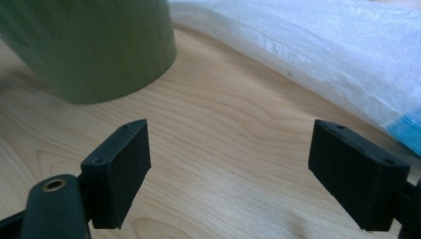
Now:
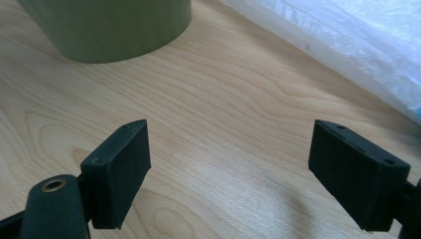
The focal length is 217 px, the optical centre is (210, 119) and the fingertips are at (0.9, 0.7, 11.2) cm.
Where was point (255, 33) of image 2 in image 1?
[243, 63]
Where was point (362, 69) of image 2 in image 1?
[337, 92]
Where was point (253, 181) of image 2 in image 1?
[245, 204]
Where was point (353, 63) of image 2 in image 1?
[329, 87]
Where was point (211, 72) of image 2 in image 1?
[204, 102]
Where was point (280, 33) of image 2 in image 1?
[265, 62]
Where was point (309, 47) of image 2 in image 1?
[291, 73]
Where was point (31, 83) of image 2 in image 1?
[41, 124]
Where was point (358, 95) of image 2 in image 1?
[339, 114]
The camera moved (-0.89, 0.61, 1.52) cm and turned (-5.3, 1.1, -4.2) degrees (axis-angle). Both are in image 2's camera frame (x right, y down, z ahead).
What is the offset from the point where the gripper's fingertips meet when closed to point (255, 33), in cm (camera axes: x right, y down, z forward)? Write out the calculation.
In image 1: (243, 63)
Lens distortion: small
Without the rotation = (243, 63) rotated by (5.3, -1.1, 4.2) degrees = (244, 44)
Shift in x = 244 − 255 = -11 px
Pixels from centre = 244 − 210 = 34 px
Depth = (focal length × move right − pixels from centre × move ahead) ÷ shift = (217 × (-0.89) − 34 × 1.52) ÷ (-11) = (-193.13 − 51.68) ÷ (-11) = -244.81 ÷ (-11) = 22.3 cm
Right of the camera = (x − centre x) × depth ÷ focal length = (255 − 210) × 22.3 ÷ 217 = 4.6 cm
Down from the camera = (y − centre y) × depth ÷ focal length = (33 − 119) × 22.3 ÷ 217 = -8.8 cm
From the fingertips = (right, down, depth) − fingertips = (4.6, -8.8, 22.3) − (0.9, 0.7, 11.2) = (3.7, -9.5, 11.1) cm
If I closed now, would that point be between the fingertips? no
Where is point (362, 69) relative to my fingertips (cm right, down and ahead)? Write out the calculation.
In image 1: (337, 92)
Lens distortion: small
Without the rotation = (337, 92) rotated by (5.3, -1.1, 4.2) degrees = (336, 81)
Shift in x = 336 − 362 = -26 px
Pixels from centre = 336 − 210 = 126 px
Depth = (focal length × move right − pixels from centre × move ahead) ÷ shift = (217 × (-0.89) − 126 × 1.52) ÷ (-26) = (-193.13 − 191.52) ÷ (-26) = -384.65 ÷ (-26) = 14.8 cm
Right of the camera ≈ 10.6 cm
Down from the camera ≈ -3.4 cm
From the fingertips = (right, down, depth) − fingertips = (10.6, -3.4, 14.8) − (0.9, 0.7, 11.2) = (9.7, -4.1, 3.6) cm
If I closed now, would that point be between the fingertips? no
